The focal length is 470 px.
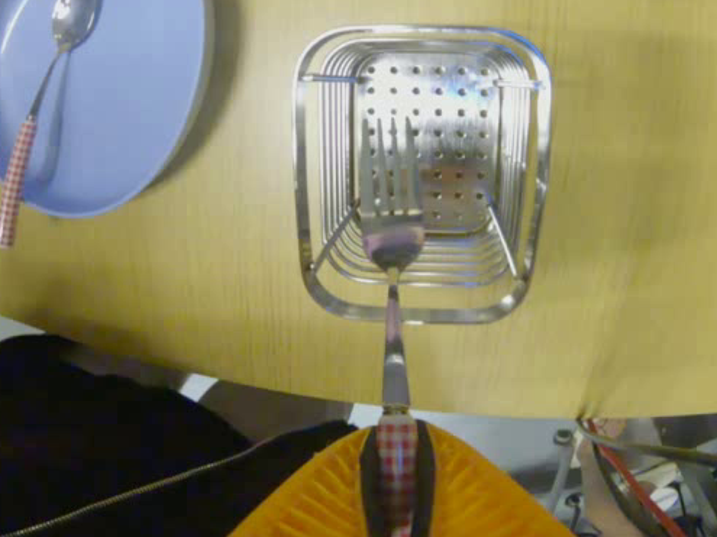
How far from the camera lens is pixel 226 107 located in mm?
232

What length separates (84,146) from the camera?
0.813 ft

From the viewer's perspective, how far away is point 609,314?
0.801 feet

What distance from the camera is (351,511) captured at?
97 mm

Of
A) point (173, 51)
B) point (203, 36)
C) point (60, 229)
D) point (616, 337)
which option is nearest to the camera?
point (203, 36)

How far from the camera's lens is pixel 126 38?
0.709 feet

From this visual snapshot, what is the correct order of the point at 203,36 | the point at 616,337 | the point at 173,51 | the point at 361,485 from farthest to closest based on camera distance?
the point at 616,337
the point at 173,51
the point at 203,36
the point at 361,485

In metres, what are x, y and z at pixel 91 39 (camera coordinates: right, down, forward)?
(-0.164, -0.152, 0.219)

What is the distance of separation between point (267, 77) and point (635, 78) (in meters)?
0.188

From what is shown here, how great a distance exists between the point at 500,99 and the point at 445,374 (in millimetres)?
180

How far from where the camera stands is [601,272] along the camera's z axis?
0.772ft

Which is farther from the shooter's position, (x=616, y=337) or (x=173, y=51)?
(x=616, y=337)

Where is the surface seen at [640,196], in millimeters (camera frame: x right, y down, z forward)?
(147, -43, 215)

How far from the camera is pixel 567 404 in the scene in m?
0.272

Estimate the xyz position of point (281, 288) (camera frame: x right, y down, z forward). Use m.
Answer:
(-0.044, 0.014, 0.270)

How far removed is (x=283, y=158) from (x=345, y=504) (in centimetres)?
19.3

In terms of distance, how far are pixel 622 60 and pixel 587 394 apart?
0.748ft

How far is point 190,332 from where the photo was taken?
293 mm

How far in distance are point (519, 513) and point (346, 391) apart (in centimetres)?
20.7

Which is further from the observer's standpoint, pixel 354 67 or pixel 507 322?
pixel 507 322

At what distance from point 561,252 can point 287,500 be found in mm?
197

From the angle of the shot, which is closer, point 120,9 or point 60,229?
point 120,9

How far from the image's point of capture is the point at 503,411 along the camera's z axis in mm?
280
